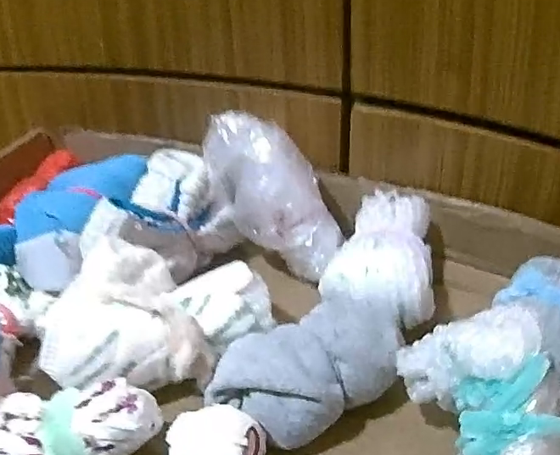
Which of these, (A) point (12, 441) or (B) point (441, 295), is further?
(B) point (441, 295)

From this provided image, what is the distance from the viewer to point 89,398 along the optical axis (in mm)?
192

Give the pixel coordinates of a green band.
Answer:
(70, 441)

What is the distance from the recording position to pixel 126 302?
0.224m

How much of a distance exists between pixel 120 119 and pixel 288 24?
0.116 metres

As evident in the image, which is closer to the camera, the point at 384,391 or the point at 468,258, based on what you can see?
the point at 384,391

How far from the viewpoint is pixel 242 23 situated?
286mm

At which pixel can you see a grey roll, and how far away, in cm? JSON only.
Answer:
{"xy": [299, 368], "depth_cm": 20.4}

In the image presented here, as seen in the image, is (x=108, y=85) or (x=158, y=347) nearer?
(x=158, y=347)

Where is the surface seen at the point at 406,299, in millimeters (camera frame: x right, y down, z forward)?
(49, 27, 243)

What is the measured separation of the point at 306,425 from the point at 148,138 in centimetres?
19.5

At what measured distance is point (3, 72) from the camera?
1.167 feet

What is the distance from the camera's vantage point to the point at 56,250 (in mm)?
261

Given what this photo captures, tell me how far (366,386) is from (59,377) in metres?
0.107

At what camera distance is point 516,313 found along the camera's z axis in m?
0.188

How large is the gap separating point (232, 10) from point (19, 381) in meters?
0.190

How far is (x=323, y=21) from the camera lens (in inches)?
10.65

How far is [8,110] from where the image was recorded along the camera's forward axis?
0.369 m

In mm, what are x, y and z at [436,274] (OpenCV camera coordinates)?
(74, 20, 291)
